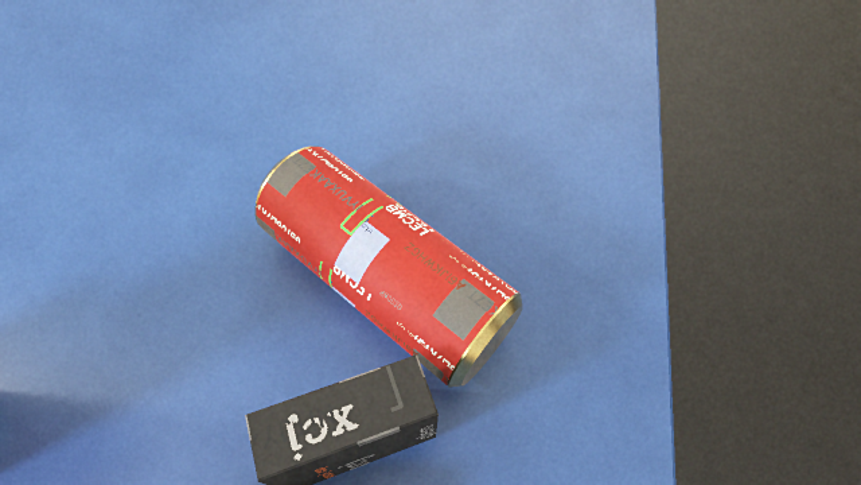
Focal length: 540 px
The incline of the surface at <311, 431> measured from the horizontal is 0°.
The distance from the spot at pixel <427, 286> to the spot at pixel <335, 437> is 7 cm.
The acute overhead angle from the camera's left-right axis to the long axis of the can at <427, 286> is 40°.
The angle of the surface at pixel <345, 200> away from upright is 85°.
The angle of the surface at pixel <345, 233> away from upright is 68°.
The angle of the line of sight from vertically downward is 29°.
